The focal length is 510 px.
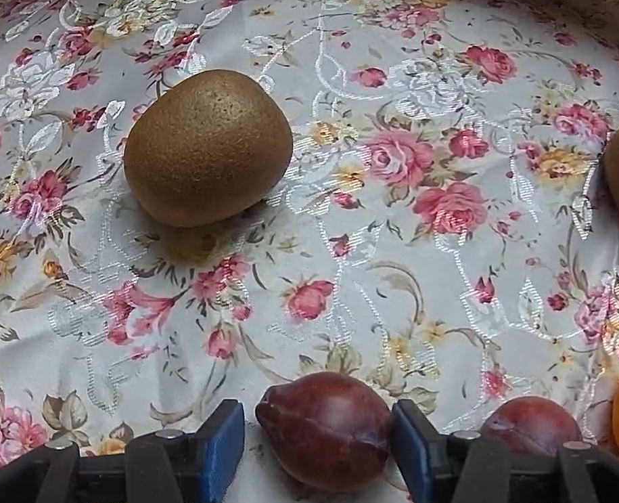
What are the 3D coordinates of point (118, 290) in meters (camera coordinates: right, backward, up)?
(-0.069, -0.173, -0.013)

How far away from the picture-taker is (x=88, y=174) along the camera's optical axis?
0.604ft

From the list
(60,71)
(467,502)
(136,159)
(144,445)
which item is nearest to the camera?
(467,502)

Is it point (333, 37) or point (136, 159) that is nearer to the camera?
point (136, 159)

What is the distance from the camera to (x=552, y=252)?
0.188 metres

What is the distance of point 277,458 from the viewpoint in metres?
0.156

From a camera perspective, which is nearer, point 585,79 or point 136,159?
point 136,159

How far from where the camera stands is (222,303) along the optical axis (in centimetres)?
17.1

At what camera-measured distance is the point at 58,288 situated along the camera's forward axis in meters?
0.170

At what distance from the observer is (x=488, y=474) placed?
8.0 cm

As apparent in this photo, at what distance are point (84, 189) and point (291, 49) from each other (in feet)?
0.358

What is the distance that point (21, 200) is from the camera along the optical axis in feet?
0.607

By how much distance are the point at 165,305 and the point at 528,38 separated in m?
0.220

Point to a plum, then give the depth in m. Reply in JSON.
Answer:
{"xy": [327, 430], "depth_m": 0.135}

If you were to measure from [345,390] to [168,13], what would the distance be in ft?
0.648

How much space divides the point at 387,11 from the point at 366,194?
0.108 metres

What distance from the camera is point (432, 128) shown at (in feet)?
0.675

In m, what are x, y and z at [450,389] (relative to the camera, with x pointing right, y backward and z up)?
(0.050, -0.168, -0.048)
